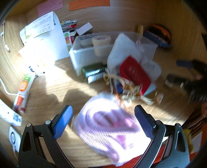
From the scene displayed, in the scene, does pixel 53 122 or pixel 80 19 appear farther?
pixel 80 19

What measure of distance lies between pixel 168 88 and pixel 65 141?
0.905 ft

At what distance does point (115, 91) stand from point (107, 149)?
0.377 ft

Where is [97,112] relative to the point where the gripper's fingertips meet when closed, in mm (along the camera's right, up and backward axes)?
(-10, -16, -5)

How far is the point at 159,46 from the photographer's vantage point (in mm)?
293

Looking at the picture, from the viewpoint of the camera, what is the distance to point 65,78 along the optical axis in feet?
0.718

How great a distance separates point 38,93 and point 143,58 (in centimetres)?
32.6

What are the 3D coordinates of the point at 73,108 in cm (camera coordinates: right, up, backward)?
(-6.2, -5.3, -15.4)

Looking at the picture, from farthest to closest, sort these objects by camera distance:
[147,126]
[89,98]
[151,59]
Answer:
1. [151,59]
2. [89,98]
3. [147,126]

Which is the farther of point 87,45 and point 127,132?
point 87,45

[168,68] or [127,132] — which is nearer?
[127,132]

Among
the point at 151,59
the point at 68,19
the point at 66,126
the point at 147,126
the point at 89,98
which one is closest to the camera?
the point at 147,126

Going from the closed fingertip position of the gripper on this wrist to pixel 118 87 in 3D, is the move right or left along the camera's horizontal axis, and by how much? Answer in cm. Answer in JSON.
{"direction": "right", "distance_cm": 2.9}

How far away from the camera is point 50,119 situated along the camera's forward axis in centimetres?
13.6

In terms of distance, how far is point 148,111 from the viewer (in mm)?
135

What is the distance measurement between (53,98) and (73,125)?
95 millimetres

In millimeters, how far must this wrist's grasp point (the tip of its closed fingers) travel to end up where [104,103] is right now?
9

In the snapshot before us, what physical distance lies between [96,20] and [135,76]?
0.377 m

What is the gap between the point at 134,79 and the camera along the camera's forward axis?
0.137 meters

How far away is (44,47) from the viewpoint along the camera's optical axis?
0.246 m

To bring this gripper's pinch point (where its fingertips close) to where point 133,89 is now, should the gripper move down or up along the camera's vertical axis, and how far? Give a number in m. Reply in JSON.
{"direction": "up", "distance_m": 0.026}

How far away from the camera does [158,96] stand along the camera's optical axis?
15.2 centimetres

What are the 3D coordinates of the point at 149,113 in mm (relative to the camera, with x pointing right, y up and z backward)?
(92, -59, -132)

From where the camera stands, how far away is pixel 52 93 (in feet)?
0.607

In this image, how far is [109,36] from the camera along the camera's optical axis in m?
0.241

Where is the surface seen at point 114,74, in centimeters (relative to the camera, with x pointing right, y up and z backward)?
(2.1, 1.7, -15.2)

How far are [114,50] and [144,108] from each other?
0.136 metres
